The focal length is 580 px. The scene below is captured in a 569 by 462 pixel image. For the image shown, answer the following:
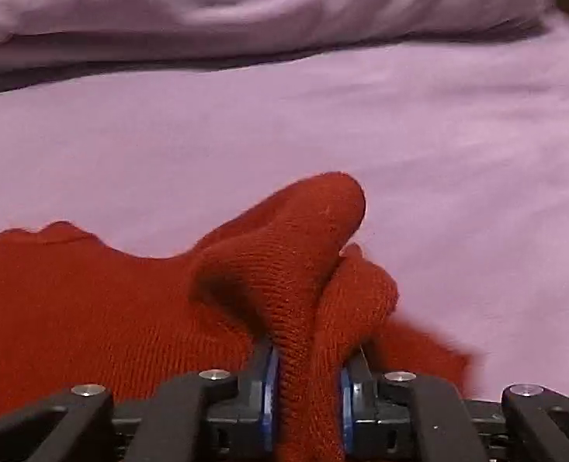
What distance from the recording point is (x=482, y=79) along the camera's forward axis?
528 millimetres

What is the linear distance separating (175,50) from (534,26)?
467mm

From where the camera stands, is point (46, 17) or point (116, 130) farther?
point (46, 17)

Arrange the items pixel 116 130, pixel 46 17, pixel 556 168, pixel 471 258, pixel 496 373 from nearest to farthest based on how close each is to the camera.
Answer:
pixel 496 373 < pixel 471 258 < pixel 556 168 < pixel 116 130 < pixel 46 17

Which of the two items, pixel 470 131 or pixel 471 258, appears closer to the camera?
pixel 471 258

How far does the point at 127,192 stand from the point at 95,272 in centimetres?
18.6

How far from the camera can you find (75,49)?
25.76 inches

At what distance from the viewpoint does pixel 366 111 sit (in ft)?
1.60

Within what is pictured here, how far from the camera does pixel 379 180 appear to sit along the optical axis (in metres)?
0.39

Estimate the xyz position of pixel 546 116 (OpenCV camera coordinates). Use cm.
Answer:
(22.2, -9.6, 45.0)

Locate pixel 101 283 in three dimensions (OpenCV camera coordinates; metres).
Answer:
(-0.075, 0.022, 0.227)

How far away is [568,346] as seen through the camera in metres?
0.25

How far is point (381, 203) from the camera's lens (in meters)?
0.37

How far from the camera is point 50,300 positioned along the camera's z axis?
0.22 meters

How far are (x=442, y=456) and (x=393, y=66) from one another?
0.56m

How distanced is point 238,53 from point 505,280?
0.45m

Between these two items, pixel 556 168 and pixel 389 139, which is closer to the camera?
pixel 556 168

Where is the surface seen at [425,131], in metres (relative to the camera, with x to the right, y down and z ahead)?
(0.112, -0.079, 0.447)

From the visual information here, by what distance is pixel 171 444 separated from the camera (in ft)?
0.24

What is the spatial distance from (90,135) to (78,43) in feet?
0.71

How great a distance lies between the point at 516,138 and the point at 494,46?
0.830 ft

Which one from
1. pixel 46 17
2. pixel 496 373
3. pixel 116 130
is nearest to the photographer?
pixel 496 373

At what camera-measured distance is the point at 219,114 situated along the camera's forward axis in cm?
51.3
